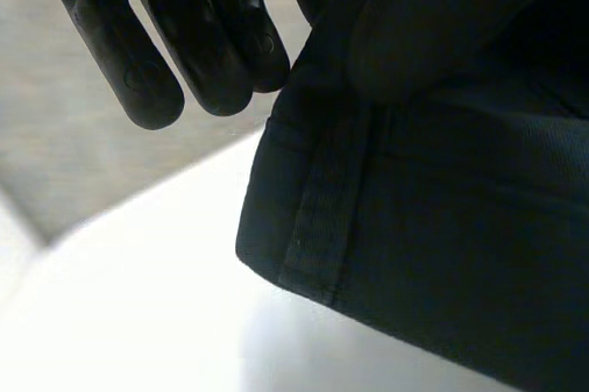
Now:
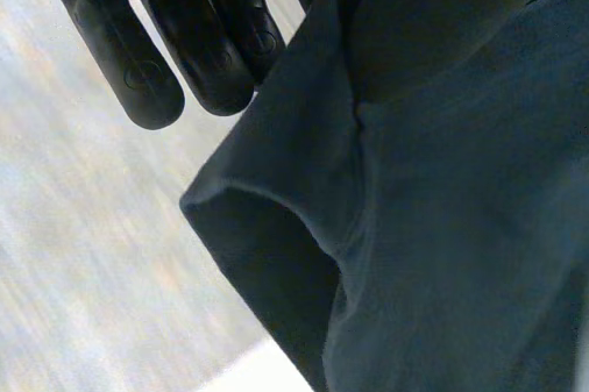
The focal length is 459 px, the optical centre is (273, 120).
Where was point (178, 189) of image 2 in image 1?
out of view
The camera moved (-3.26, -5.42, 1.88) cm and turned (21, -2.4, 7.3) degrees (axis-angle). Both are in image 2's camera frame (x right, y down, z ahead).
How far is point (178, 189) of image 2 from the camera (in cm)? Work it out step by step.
Same point in image 1: out of view, so can't triangulate
Estimated depth: about 55.5 cm
